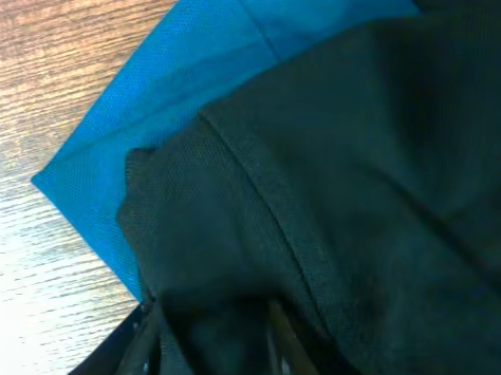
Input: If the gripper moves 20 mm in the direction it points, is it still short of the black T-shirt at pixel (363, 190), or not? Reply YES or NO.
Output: YES
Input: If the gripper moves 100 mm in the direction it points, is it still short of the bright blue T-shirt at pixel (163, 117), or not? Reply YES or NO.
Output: NO
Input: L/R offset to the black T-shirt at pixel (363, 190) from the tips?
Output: 4.7 cm to the right
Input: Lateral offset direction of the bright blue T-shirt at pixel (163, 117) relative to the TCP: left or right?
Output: left
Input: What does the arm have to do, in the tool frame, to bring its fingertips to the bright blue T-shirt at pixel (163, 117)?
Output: 2.2 cm to the left, 4.3 cm up, 5.3 cm forward
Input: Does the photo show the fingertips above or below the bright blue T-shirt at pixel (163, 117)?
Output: below
